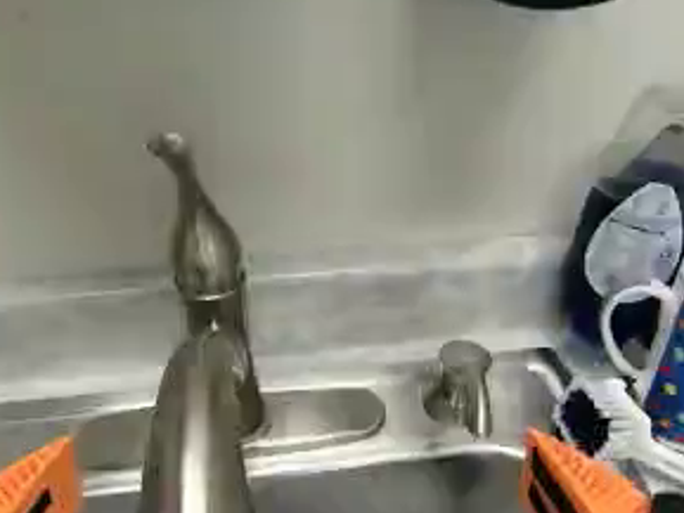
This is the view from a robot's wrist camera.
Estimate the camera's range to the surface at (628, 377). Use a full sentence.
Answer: The surface at (628, 377) appears at a camera distance of 18.3 inches.
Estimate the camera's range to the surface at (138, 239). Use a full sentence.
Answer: The surface at (138, 239) appears at a camera distance of 18.1 inches.
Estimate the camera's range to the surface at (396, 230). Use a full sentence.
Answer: The surface at (396, 230) appears at a camera distance of 20.1 inches.
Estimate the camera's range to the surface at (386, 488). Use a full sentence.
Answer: The surface at (386, 488) appears at a camera distance of 18.0 inches.
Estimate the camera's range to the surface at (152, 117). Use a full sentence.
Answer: The surface at (152, 117) appears at a camera distance of 16.1 inches.
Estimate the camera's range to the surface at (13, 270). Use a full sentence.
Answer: The surface at (13, 270) appears at a camera distance of 17.8 inches.
